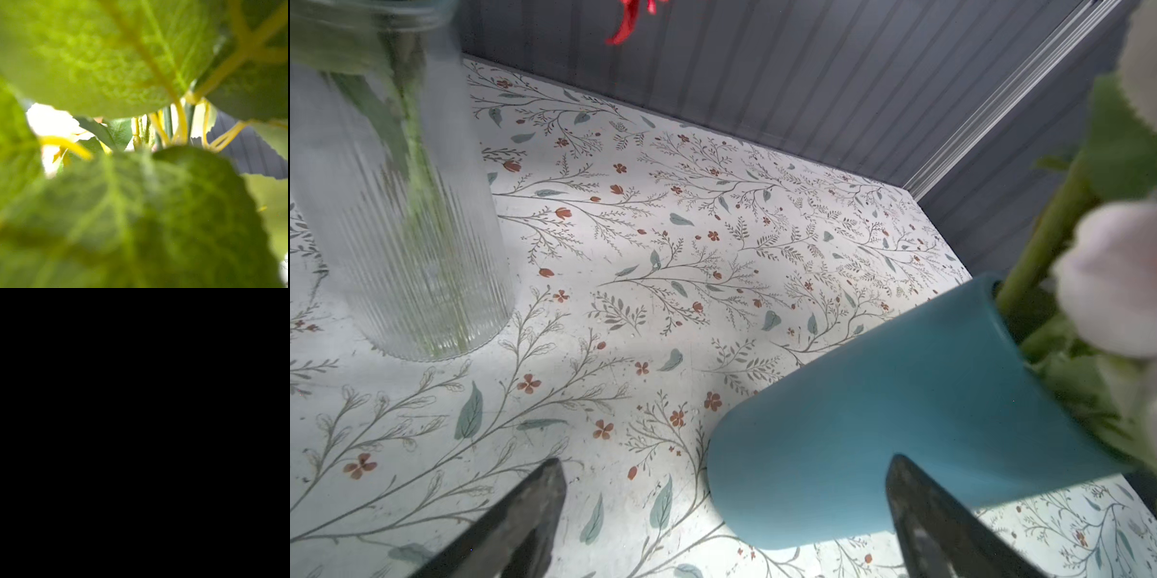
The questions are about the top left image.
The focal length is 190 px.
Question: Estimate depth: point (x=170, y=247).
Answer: Depth: 5.3 centimeters.

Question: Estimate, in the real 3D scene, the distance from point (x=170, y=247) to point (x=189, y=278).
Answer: About 0.8 centimeters, straight-line.

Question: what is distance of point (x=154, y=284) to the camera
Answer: Its depth is about 5.0 centimeters.

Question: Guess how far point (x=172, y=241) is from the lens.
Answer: Its depth is about 5.3 centimeters.

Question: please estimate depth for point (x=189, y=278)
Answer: 5.0 centimeters.

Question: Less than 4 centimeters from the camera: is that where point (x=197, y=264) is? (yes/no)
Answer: No

